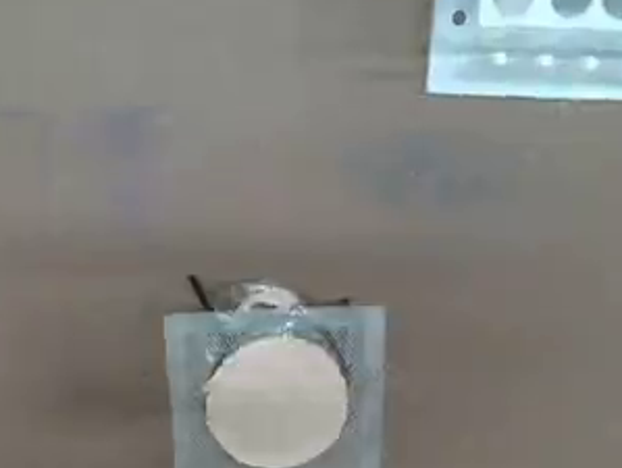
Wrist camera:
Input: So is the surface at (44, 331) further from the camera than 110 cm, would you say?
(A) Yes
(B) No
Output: (B)
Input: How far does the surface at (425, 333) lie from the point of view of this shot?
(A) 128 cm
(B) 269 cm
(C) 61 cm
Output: (C)
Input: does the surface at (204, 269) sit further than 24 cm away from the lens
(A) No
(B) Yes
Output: (B)
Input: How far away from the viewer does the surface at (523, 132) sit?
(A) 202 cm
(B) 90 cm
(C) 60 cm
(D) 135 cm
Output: (C)
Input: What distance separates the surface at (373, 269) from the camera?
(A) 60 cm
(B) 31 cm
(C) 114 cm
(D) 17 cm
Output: (A)
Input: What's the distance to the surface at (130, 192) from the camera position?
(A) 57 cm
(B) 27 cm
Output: (A)
